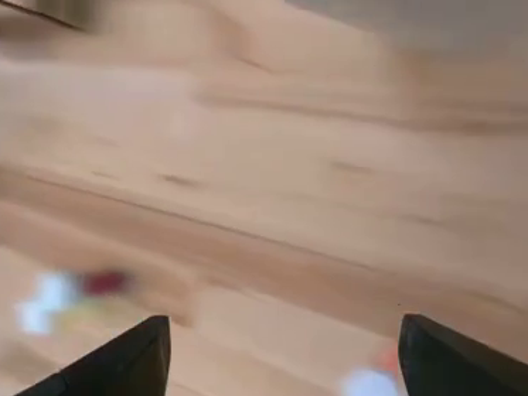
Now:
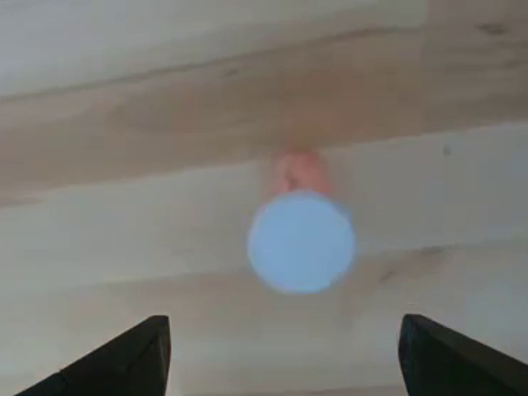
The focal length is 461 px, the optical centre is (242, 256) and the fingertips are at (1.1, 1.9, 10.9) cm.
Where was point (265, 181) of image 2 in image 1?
[383, 352]
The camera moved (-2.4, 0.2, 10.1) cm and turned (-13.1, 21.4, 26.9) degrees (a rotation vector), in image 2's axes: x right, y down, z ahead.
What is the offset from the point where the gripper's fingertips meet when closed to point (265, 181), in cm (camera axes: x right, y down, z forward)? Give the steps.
Same point in image 1: (383, 352)
Lens distortion: small
Corrected for the turn = (383, 352) rotated by (13.1, -21.4, -26.9) degrees = (214, 215)
Parallax in x = 214 - 265 = -51 px
Pixels from centre = 214 - 242 = -28 px
Depth = (focal length * move right - pixels from centre * move ahead) / parallax = (461 * (-2.4) - (-28) * 10.1) / (-51) = (-1106.4 - (-282.8)) / (-51) = -823.6 / (-51) = 16.1 cm
Right of the camera = (x - centre x) * depth / focal length = (265 - 242) * 16.1 / 461 = 0.8 cm
Down from the camera = (y - centre y) * depth / focal length = (181 - 256) * 16.1 / 461 = -2.6 cm
From the fingertips = (right, down, depth) - fingertips = (0.8, -2.6, 16.1) - (1.1, 1.9, 10.9) = (-0.3, -4.5, 5.2) cm
If I closed now, would that point be between the fingertips? no
